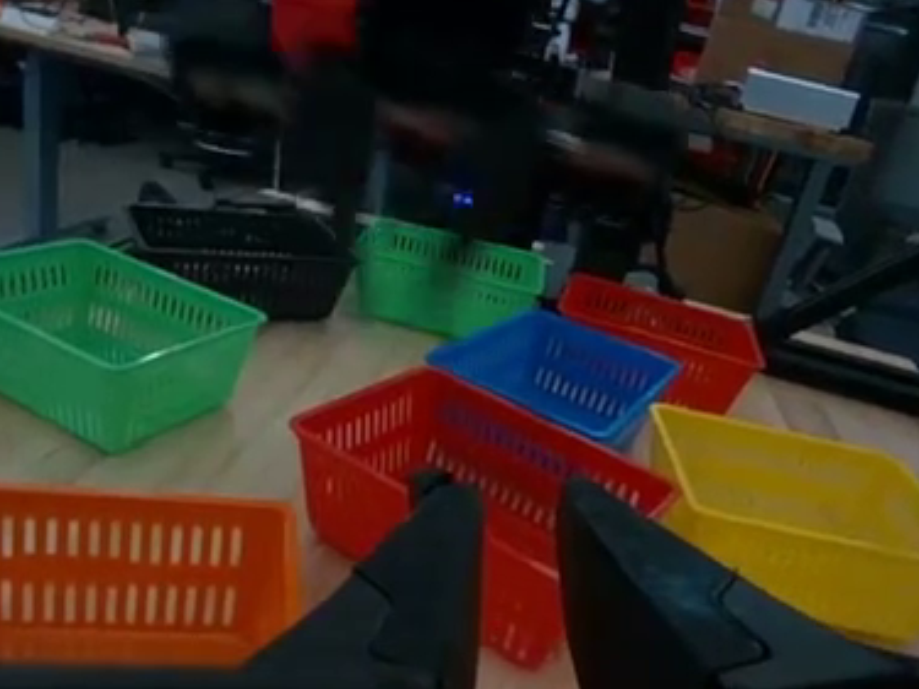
<question>How far forward of the tool tip is the yellow basket near 805,508, along the tool axis (m)?</question>
<answer>0.327 metres</answer>
<question>Does the green basket near 96,361 lie closer than 0.6 metres to the tips of the claw? Answer yes or no.</question>
<answer>yes</answer>
<question>Euclidean distance, fingertips → the red basket near 417,422 (m)?</question>
<answer>0.330 metres</answer>
